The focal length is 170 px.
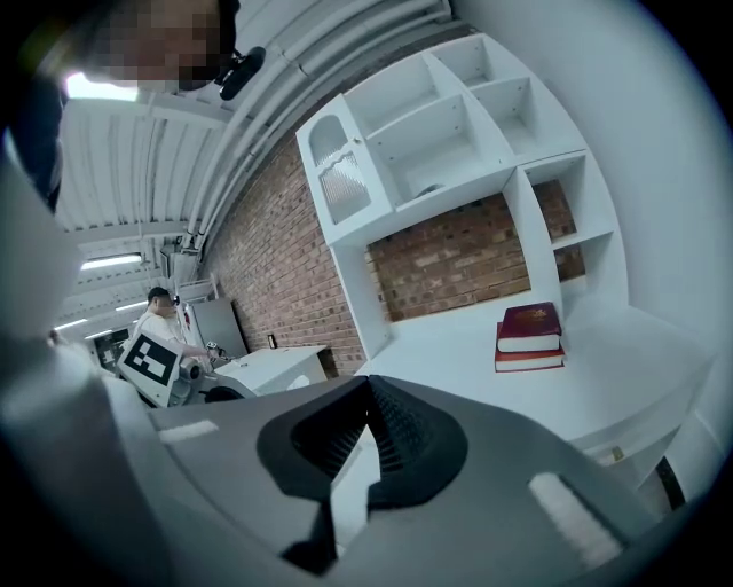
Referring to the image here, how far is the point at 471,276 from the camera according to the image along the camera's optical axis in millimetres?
725

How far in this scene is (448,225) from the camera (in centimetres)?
72.7

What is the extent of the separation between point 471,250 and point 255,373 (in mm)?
1458

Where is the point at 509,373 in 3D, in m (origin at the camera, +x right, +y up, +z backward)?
(0.336, -0.198, -0.327)

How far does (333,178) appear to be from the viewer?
605 millimetres

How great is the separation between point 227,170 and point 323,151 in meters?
1.41

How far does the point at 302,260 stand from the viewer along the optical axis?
3.957 ft

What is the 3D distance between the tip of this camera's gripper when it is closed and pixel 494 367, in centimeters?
44.9

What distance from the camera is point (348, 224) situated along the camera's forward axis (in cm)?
60.9

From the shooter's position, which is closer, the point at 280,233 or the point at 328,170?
the point at 328,170

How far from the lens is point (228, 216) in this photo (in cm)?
178.8

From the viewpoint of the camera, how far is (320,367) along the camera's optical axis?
113.7 centimetres

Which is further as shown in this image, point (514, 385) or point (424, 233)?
point (424, 233)

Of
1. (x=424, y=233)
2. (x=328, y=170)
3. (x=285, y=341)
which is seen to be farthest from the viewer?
(x=285, y=341)

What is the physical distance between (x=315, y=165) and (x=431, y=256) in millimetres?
665

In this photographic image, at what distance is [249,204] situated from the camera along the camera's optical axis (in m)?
1.48

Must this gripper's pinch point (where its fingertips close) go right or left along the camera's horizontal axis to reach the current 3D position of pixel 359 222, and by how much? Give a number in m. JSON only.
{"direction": "left", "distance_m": 0.030}

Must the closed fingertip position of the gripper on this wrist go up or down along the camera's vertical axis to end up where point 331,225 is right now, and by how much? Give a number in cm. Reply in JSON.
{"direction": "up", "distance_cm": 31.1}

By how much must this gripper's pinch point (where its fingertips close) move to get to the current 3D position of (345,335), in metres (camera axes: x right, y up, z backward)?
(-0.157, -0.246, -1.037)

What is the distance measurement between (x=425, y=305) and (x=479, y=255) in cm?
35.3

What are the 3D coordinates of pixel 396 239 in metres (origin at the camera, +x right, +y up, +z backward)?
(0.140, 0.267, -0.856)

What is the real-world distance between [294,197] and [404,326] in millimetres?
1179

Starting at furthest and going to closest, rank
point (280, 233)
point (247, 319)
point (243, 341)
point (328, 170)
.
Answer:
point (243, 341), point (247, 319), point (280, 233), point (328, 170)

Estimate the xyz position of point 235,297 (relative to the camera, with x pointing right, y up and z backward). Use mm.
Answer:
(-1809, -84, -1992)

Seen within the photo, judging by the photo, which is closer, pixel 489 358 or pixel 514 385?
pixel 514 385

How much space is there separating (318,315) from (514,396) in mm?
1178

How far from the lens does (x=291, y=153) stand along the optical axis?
1093mm
